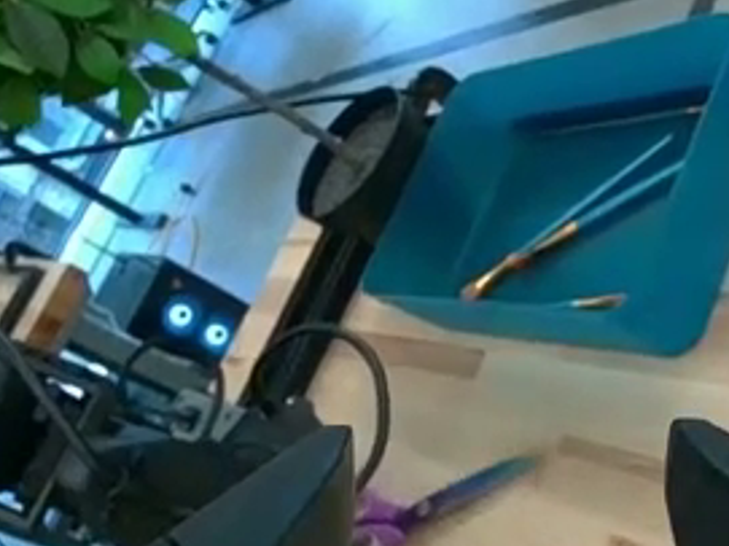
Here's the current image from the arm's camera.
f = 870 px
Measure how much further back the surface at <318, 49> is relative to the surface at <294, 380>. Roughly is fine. From the camera, the surface at <318, 49> is more distant than the surface at <294, 380> by 3.2m.
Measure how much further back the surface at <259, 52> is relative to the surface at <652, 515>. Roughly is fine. From the camera, the surface at <259, 52> is more distant than the surface at <652, 515> by 4.1m.
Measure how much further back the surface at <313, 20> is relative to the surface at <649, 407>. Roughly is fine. From the camera, the surface at <313, 20> is more distant than the surface at <649, 407> by 3.7m.
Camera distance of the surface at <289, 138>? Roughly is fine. Seen from the camera, the surface at <289, 138> lies at a depth of 3.7m.
